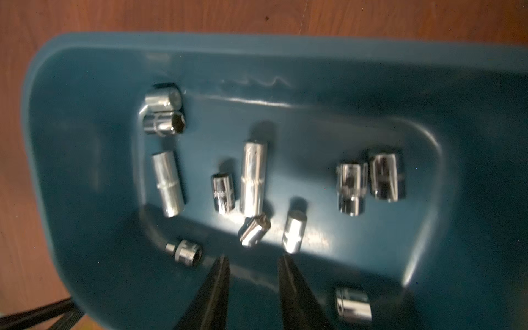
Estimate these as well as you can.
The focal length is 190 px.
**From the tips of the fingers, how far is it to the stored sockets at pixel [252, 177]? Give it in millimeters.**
51

